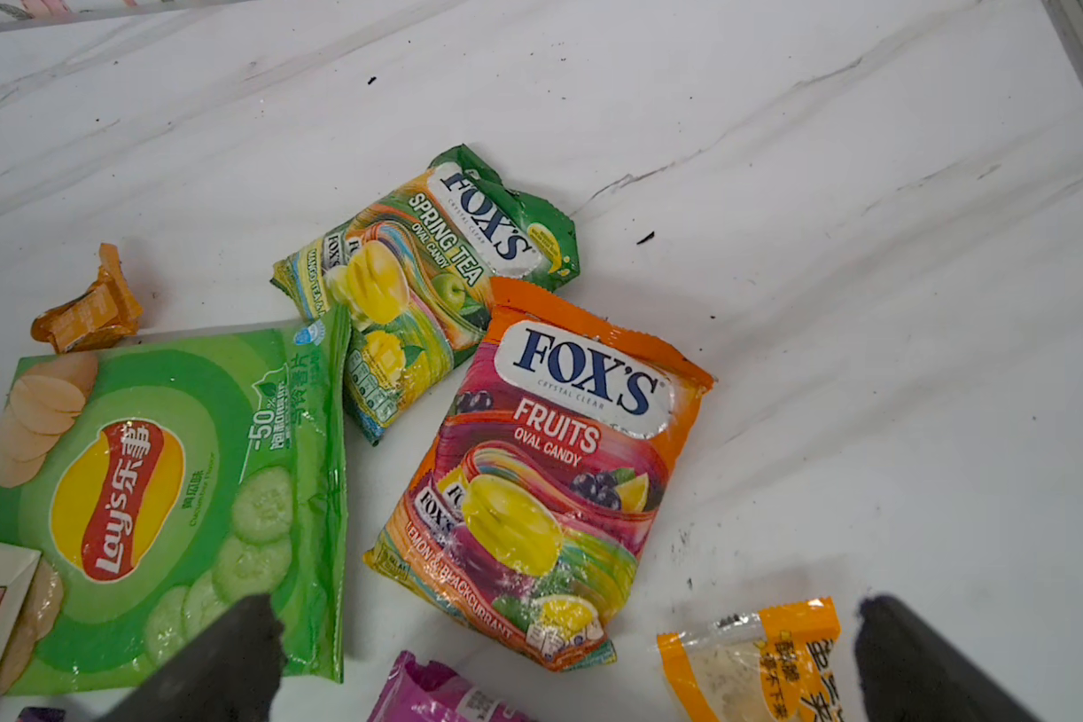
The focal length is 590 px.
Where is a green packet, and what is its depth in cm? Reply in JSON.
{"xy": [402, 263], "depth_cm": 34.9}
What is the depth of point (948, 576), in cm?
27.2
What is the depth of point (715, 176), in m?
0.381
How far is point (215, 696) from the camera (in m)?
0.080
